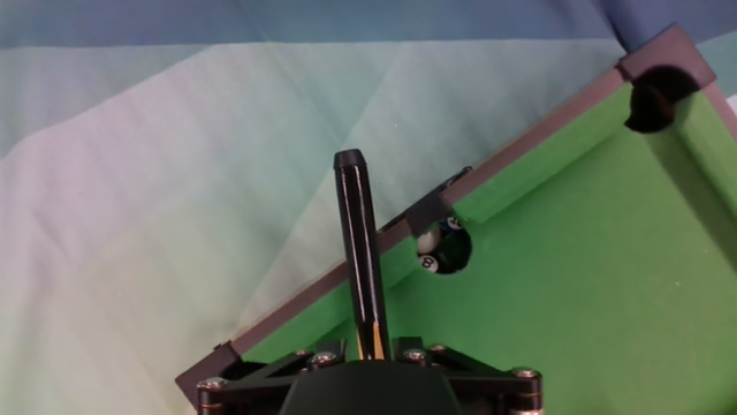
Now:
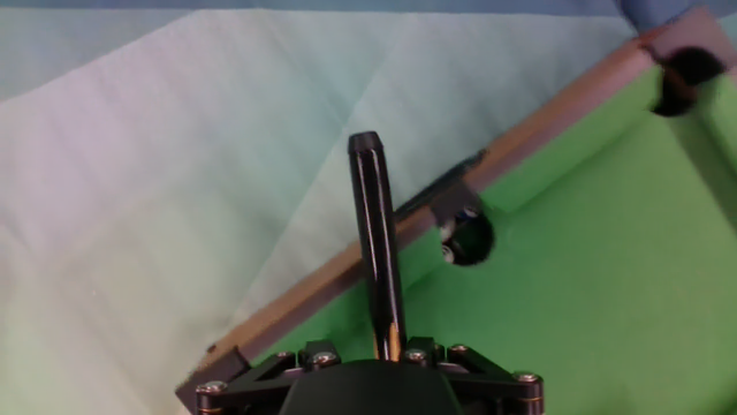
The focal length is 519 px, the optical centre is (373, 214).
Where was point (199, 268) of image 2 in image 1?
[210, 273]
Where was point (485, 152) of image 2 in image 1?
[470, 169]
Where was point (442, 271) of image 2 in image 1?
[422, 277]
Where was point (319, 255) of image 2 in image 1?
[318, 264]
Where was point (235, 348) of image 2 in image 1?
[228, 343]
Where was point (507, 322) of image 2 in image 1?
[485, 330]
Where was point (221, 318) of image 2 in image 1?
[228, 320]
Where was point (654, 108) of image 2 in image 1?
[628, 125]
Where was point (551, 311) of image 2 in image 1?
[528, 321]
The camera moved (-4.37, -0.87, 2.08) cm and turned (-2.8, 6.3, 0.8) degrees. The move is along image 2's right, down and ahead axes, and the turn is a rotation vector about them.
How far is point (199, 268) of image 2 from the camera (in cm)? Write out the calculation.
Match in image 1: (210, 273)
Lens distortion: small
Without the rotation = (210, 273) rotated by (2.8, -6.3, -0.8) degrees = (146, 252)
Disparity in x = 146 - 199 = -53 px
Pixels from centre = 146 - 373 = -227 px
Depth = (focal length * move right - pixels from centre * move ahead) / disparity = (519 * (-4.37) - (-227) * 2.08) / (-53) = (-2268.03 - (-472.16)) / (-53) = -1795.87 / (-53) = 33.9 cm
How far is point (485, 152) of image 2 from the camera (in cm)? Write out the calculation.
Match in image 1: (470, 169)
Lens distortion: small
Without the rotation = (470, 169) rotated by (2.8, -6.3, -0.8) degrees = (411, 143)
Disparity in x = 411 - 485 = -74 px
Pixels from centre = 411 - 373 = 38 px
Depth = (focal length * move right - pixels from centre * move ahead) / disparity = (519 * (-4.37) - 38 * 2.08) / (-74) = (-2268.03 - 79.04) / (-74) = -2347.07 / (-74) = 31.7 cm
